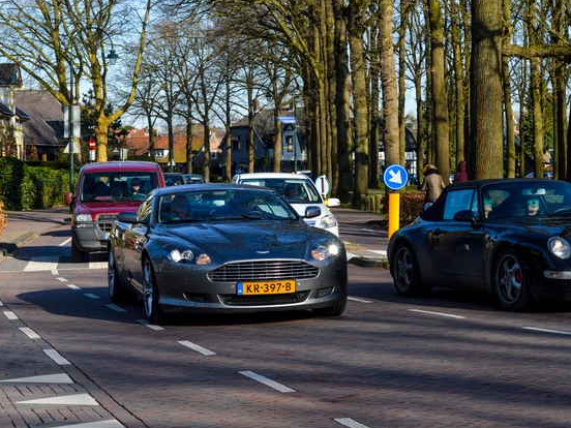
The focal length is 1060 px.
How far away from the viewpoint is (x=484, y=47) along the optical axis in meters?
19.4

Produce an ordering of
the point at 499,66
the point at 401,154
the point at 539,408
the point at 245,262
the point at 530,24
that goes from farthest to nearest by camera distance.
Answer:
the point at 401,154
the point at 530,24
the point at 499,66
the point at 245,262
the point at 539,408

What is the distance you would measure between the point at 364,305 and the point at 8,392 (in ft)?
19.0

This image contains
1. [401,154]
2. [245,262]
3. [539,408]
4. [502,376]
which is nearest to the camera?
[539,408]

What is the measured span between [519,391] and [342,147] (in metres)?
34.6

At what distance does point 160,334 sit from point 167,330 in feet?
0.95

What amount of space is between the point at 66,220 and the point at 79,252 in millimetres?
18580

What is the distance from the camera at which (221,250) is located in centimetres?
1013

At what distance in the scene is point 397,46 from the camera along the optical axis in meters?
40.1

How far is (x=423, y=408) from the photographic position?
6.33 meters

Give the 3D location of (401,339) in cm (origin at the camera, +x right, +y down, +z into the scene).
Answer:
(103, 112, 938)

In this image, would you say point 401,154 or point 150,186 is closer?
point 150,186

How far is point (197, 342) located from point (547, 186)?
16.0 ft

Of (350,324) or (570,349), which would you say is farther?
(350,324)

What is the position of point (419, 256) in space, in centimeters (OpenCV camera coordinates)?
(165, 53, 1301)

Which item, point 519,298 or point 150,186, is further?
point 150,186

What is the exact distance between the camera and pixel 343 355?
8541 millimetres

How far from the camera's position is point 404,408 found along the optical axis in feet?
20.8

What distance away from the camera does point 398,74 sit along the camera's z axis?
4653 centimetres

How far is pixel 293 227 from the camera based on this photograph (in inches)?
434

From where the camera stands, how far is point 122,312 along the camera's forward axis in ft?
40.0

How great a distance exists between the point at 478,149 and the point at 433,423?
14506 mm

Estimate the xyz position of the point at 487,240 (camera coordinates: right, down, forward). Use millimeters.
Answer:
(2217, 289, 11580)
